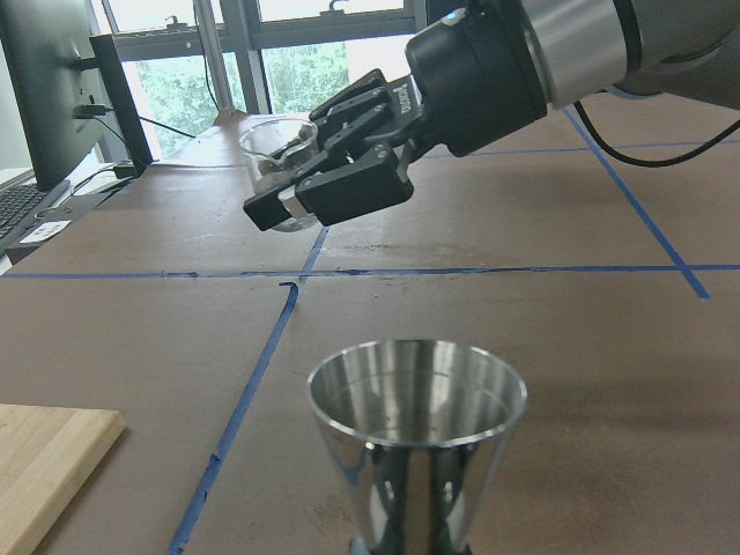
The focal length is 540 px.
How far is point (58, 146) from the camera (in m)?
0.888
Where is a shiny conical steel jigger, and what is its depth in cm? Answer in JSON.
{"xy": [443, 387], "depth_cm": 22.2}
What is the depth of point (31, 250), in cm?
84.6
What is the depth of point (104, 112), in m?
1.084
